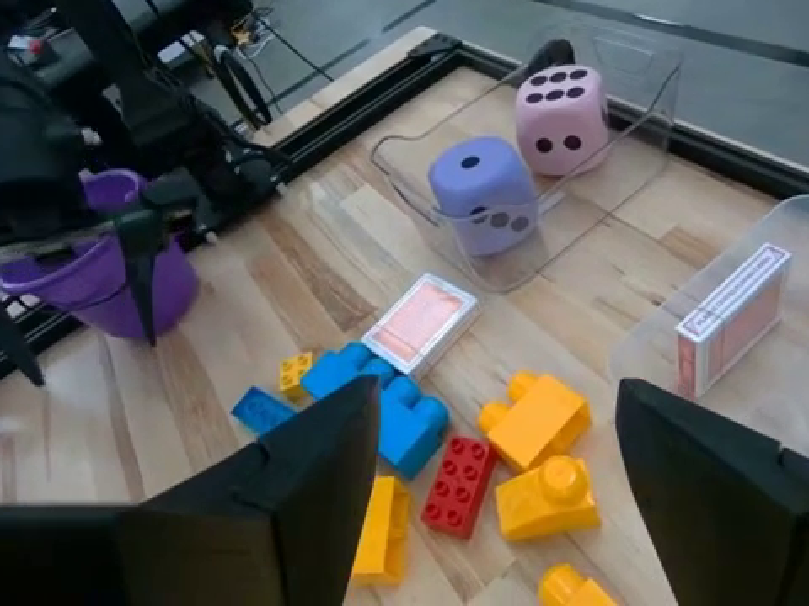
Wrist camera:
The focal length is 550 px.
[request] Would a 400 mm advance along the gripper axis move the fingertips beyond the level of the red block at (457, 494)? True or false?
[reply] true
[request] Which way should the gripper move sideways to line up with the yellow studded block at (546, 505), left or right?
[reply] right
